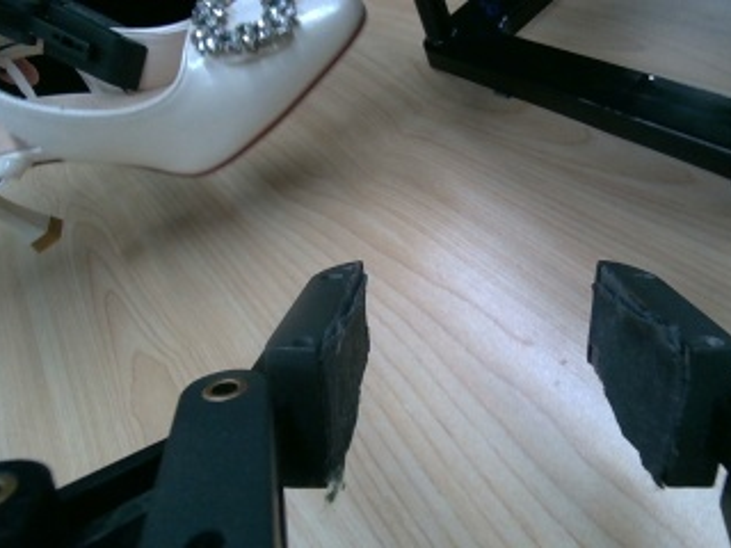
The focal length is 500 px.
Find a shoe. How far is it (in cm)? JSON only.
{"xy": [225, 81], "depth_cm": 19.4}
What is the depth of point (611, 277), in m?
0.094
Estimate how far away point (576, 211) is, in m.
0.208
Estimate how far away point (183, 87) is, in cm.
19.2
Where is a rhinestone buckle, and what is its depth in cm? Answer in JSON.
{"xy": [220, 39], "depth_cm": 18.7}
